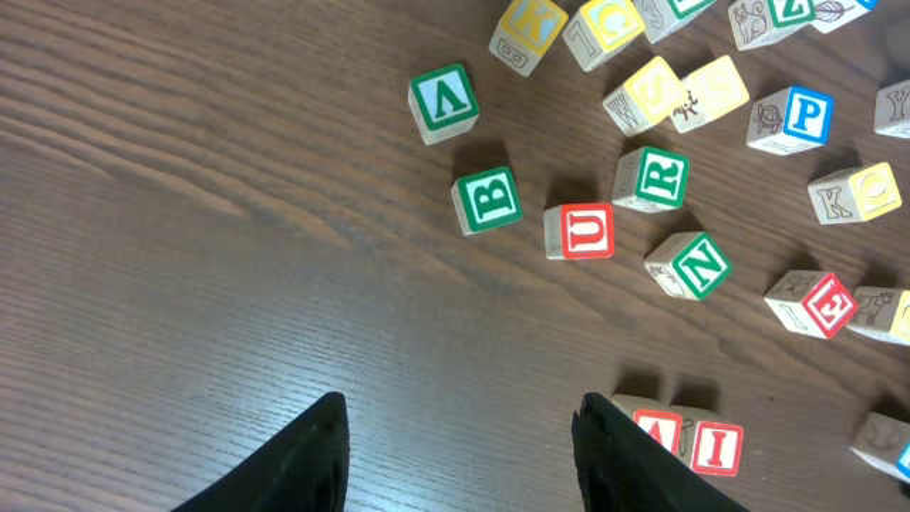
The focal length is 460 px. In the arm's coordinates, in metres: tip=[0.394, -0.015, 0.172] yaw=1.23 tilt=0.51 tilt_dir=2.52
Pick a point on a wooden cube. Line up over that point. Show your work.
Wooden cube: pixel (855, 194)
Spot straight below the gripper: (410, 323)
Error right in the image: about 0.265 m
Error up in the image: about 0.080 m
Image right, in the arm's axes = (cos(yaw), sin(yaw)) = (cos(1.23), sin(1.23)) = (0.334, 0.942)
Image up, in the arm's axes = (-sin(yaw), cos(yaw)) = (-0.942, 0.334)
Move = error right * image right + error up * image up = 0.265 * (0.334, 0.942) + 0.080 * (-0.942, 0.334) = (0.013, 0.276) m
Target = tip + move = (0.394, -0.015) + (0.013, 0.276) = (0.407, 0.261) m
Distance to move = sqrt(0.013^2 + 0.276^2) = 0.276 m
Already lined up (within 0.02 m)? 0.276 >= 0.02, so no
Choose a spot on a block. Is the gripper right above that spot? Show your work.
Block: pixel (791, 118)
Spot straight below the gripper: (410, 323)
Error right in the image: about 0.222 m
Error up in the image: about 0.124 m
Image right, in the arm's axes = (cos(yaw), sin(yaw)) = (cos(1.23), sin(1.23)) = (0.334, 0.942)
Image up, in the arm's axes = (-sin(yaw), cos(yaw)) = (-0.942, 0.334)
Move = error right * image right + error up * image up = 0.222 * (0.334, 0.942) + 0.124 * (-0.942, 0.334) = (-0.043, 0.251) m
Target = tip + move = (0.394, -0.015) + (-0.043, 0.251) = (0.351, 0.236) m
Distance to move = sqrt((-0.043)^2 + 0.251^2) = 0.255 m
Lined up (within 0.02 m)? 0.255 >= 0.02, so no
